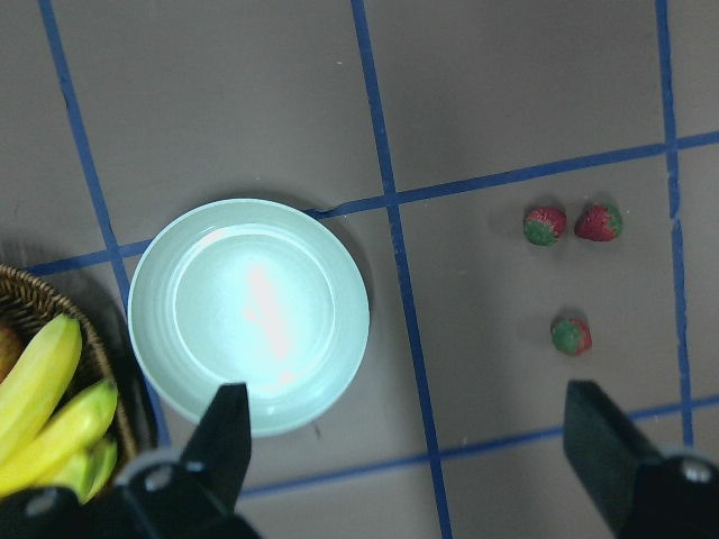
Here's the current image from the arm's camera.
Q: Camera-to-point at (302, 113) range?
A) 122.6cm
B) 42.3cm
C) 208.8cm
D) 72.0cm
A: B
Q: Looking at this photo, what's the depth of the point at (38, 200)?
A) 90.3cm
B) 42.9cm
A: B
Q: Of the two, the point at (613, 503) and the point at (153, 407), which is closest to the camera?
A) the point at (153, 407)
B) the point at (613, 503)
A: B
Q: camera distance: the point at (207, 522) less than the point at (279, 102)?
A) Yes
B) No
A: A
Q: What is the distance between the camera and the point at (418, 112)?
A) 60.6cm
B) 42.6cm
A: B
